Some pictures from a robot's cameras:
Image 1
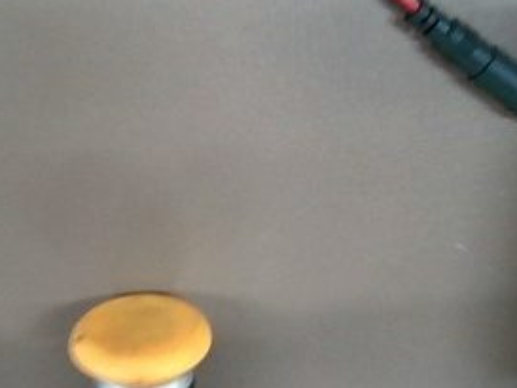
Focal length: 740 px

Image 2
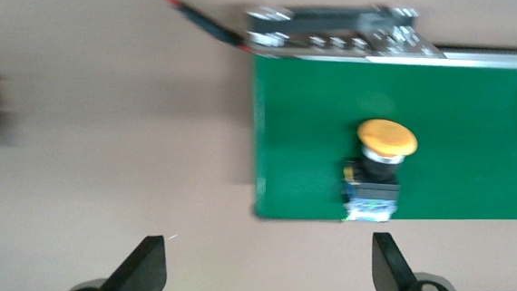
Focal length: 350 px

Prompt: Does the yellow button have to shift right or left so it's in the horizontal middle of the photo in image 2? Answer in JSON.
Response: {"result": "left"}

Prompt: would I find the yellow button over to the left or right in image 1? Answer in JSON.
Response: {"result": "left"}

